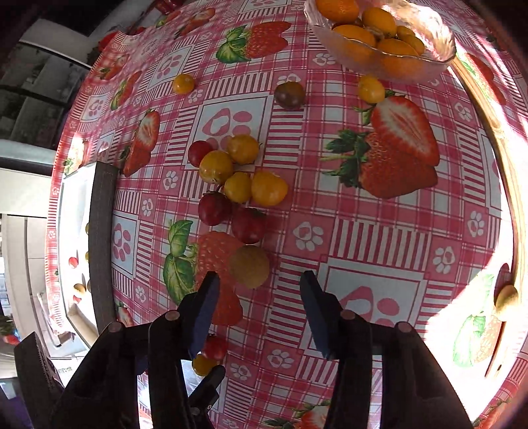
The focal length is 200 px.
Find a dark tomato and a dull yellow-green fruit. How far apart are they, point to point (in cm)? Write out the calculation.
Dark tomato: at (289, 95), depth ≈ 11.7 cm
Dull yellow-green fruit: at (249, 266), depth ≈ 11.8 cm
Offset across the image ≈ 11.6 cm
Depth offset = 11.8 − 11.7 = 0.1 cm
Total distance = √(offset across the image² + depth offset²) = √(11.6² + 0.1²) = 11.6 cm
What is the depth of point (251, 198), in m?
0.14
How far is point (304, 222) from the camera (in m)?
0.13
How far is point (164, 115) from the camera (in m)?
0.19
